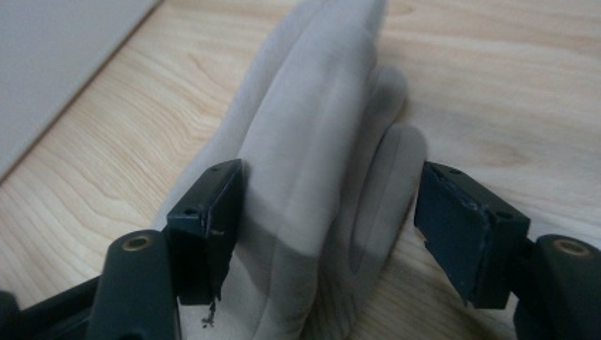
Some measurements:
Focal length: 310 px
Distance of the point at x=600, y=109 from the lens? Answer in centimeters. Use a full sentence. In camera coordinates, the point at x=600, y=109 has a depth of 10.5 cm.
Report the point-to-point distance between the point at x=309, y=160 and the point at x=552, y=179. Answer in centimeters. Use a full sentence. Measured point to point, the point at x=309, y=160 and the point at x=552, y=179 are 8.1 cm apart.
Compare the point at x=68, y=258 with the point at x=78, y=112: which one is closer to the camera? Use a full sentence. From the camera's viewpoint, the closer of the point at x=68, y=258 and the point at x=78, y=112 is the point at x=68, y=258.
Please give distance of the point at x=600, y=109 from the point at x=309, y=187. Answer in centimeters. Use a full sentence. Going straight from the point at x=600, y=109 to the point at x=309, y=187 covers 10.4 cm.
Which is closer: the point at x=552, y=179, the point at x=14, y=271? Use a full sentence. Comparing how far the point at x=552, y=179 and the point at x=14, y=271 are from the camera, the nearer is the point at x=552, y=179.
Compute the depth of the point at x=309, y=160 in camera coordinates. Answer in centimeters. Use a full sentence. The range from the camera to the point at x=309, y=160 is 9.5 cm.
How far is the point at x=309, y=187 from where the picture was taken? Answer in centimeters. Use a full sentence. From the viewpoint of this photo, the point at x=309, y=187 is 9.2 cm away.
